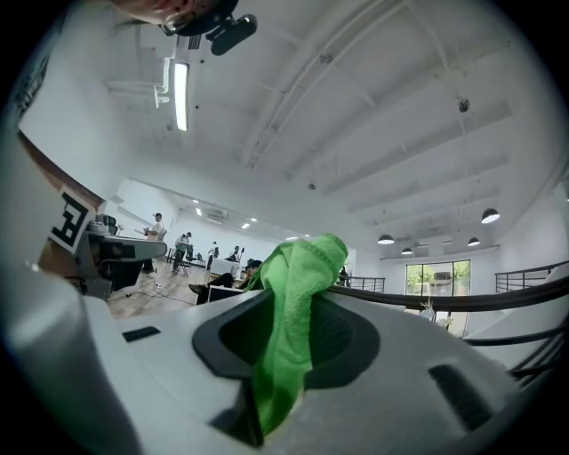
Input: Could you estimate how far the point at x=231, y=207 is from the camera?
Output: about 3.06 metres
Input: Depth-wise, the point at x=351, y=165 or the point at x=235, y=124: which comes first?
Output: the point at x=235, y=124
Input: Are the camera and the point at x=360, y=243 separated by more than 2 metres?
Output: yes
Input: What's the distance from my viewpoint to the point at x=213, y=172?
Output: about 2.93 metres
Input: how far between the point at x=235, y=124 and the point at x=231, y=207
Output: about 1.82 metres
Input: Give me the range from the camera to the point at x=191, y=277.
Output: about 3.48 metres
